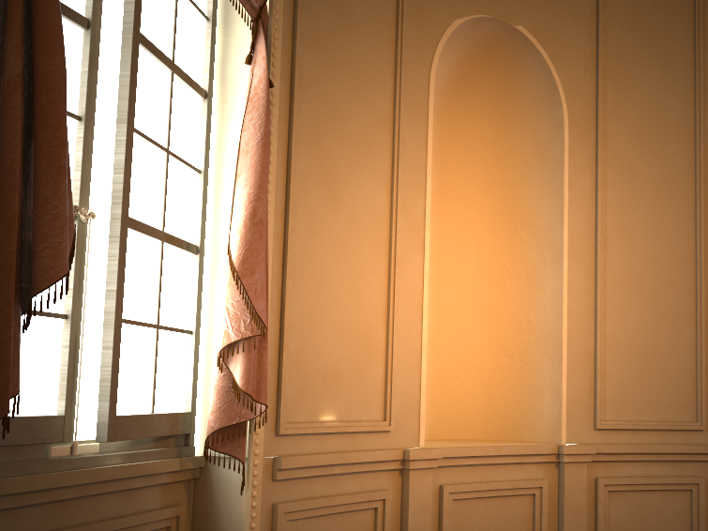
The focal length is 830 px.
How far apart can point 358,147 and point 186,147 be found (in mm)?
844

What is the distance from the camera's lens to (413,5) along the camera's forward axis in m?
4.11

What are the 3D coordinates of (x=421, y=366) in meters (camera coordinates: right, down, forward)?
(0.32, 0.48, 3.92)

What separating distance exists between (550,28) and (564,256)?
1282 mm

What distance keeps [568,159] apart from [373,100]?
4.33 feet

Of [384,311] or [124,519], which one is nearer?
[124,519]

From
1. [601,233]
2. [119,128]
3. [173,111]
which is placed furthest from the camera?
[601,233]

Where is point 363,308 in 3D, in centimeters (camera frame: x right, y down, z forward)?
(4, 19, 371)

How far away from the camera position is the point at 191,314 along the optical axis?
129 inches

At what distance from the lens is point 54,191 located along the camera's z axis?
82.4 inches

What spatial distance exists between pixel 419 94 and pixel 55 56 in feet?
7.31

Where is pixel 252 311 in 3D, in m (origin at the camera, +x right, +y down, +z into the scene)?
(-0.36, 0.17, 3.06)

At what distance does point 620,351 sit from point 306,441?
2.04 metres

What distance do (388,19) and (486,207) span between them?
1.29 meters

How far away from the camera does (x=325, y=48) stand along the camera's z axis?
3.66 meters

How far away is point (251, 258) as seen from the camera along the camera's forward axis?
309 centimetres

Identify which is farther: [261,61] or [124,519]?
[261,61]

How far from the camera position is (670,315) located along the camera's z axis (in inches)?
182

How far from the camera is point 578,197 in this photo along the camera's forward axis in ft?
15.0

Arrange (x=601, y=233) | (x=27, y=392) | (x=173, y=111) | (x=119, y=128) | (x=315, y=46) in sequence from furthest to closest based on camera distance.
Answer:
(x=601, y=233) → (x=315, y=46) → (x=173, y=111) → (x=119, y=128) → (x=27, y=392)

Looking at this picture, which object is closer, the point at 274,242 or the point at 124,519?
the point at 124,519

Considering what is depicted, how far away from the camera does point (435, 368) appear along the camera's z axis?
14.9 ft

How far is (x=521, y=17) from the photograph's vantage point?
14.9ft
